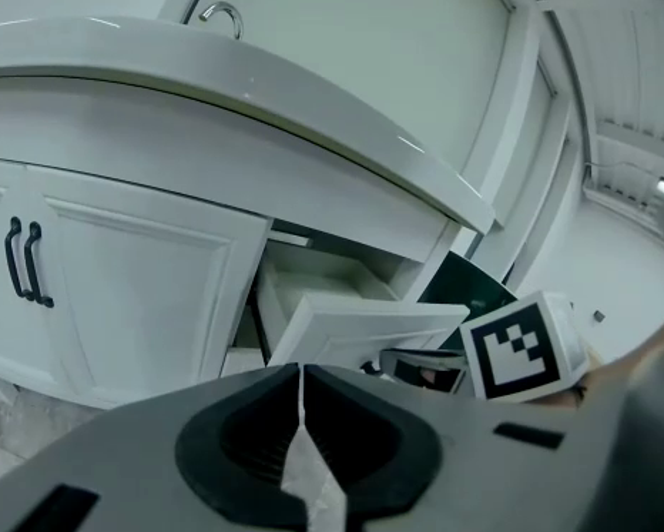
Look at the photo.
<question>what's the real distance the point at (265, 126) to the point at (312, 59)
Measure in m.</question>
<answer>About 0.804 metres.</answer>
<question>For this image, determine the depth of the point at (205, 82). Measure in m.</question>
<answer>About 0.115 metres.</answer>
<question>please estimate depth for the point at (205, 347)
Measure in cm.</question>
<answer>About 28.8 centimetres.</answer>
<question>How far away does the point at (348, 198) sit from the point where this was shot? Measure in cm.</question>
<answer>About 26.1 centimetres.</answer>
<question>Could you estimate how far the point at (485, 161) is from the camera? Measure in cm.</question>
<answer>About 113.1 centimetres.</answer>
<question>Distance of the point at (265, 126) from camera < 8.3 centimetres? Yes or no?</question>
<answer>No.</answer>
